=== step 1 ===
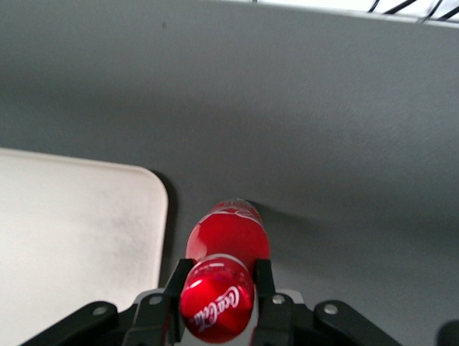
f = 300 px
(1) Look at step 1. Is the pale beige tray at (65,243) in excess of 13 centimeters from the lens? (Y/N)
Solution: Y
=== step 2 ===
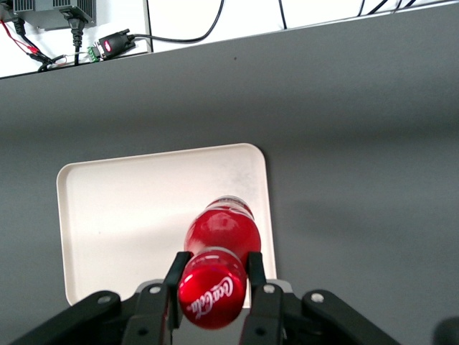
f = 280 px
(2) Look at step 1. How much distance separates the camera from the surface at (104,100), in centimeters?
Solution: 30.6
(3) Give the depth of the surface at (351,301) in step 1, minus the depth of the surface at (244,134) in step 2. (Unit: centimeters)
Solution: -17.0
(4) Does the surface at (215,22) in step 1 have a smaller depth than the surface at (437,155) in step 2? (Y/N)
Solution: Y
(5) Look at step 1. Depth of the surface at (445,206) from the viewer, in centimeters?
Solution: 28.3
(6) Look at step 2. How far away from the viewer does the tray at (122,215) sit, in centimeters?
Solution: 48.9
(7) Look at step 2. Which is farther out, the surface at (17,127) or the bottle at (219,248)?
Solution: surface at (17,127)
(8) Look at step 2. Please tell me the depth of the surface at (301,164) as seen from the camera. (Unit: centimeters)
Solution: 44.5
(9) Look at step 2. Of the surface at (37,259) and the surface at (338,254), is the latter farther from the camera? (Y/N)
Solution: N
